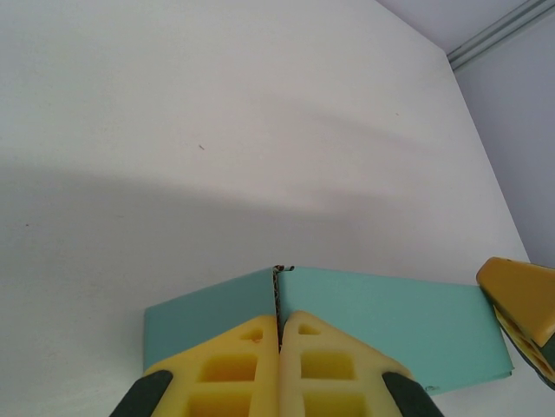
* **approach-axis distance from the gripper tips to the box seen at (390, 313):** 3.1 centimetres
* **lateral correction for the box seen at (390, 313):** Right
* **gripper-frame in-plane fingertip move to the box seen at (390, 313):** 4.2 centimetres right and 2.1 centimetres down
